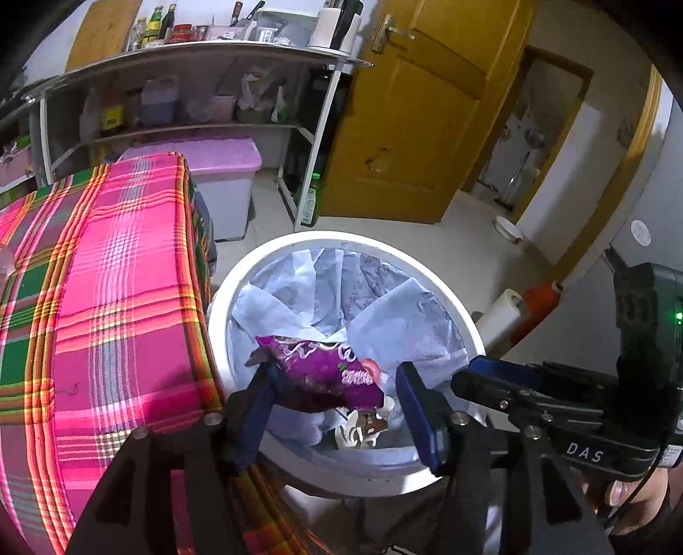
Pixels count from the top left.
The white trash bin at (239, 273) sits 195 mm from the camera.
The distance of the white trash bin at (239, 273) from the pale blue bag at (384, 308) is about 178 mm.
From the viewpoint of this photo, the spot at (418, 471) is 137 mm away.
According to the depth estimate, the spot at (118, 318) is 115 mm from the camera.
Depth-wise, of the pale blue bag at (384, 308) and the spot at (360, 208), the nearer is the pale blue bag at (384, 308).
